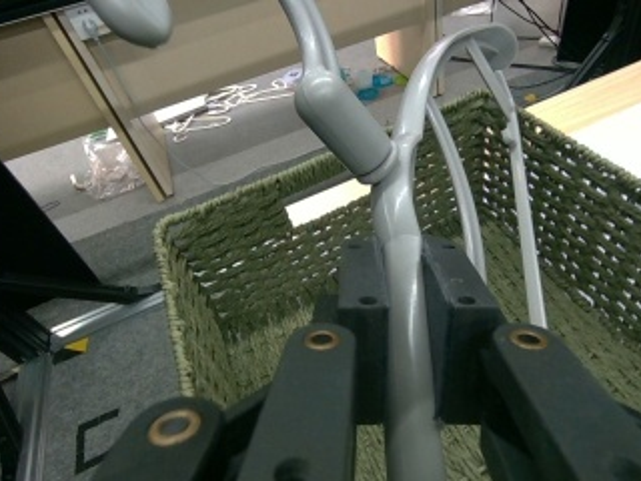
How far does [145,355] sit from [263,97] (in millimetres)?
1386

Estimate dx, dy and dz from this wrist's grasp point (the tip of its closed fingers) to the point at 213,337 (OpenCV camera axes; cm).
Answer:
(-8.9, 5.6, 17.7)

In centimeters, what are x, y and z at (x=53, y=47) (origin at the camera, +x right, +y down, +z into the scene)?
(-73.1, -53.2, 126.2)

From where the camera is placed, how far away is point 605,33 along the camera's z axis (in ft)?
4.234

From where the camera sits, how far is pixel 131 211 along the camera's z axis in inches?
64.23

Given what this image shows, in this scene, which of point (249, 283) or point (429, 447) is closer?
point (429, 447)

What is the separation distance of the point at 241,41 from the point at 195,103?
828mm

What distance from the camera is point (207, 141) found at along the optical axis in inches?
74.61

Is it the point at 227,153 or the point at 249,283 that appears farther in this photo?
the point at 227,153

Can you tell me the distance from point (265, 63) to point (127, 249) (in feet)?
2.481

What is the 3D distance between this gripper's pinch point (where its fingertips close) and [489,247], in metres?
0.262

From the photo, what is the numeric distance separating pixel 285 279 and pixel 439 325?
0.267 meters

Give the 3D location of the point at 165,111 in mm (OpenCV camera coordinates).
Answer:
(-744, -624, 2174)

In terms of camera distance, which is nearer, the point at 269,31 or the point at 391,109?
the point at 269,31

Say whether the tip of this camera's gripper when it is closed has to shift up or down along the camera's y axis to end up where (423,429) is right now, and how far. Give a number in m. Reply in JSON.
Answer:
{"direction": "down", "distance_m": 0.027}

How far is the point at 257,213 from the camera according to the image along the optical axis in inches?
11.79

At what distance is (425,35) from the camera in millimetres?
1602

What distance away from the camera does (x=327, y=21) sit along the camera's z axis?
1467 millimetres

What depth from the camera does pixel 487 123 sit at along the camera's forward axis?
313 mm

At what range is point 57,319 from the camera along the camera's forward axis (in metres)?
1.190

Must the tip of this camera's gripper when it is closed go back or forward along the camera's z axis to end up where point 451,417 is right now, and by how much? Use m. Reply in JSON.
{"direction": "back", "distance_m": 0.034}

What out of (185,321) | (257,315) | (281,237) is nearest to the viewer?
(185,321)

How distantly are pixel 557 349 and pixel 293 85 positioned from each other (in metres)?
2.167

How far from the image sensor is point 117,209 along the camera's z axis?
5.437 ft

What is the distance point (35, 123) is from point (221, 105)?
2.842 ft

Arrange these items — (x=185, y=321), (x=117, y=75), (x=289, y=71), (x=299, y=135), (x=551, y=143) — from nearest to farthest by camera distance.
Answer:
1. (x=185, y=321)
2. (x=551, y=143)
3. (x=117, y=75)
4. (x=299, y=135)
5. (x=289, y=71)

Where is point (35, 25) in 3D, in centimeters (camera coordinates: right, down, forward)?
(-75.0, -56.9, 121.8)
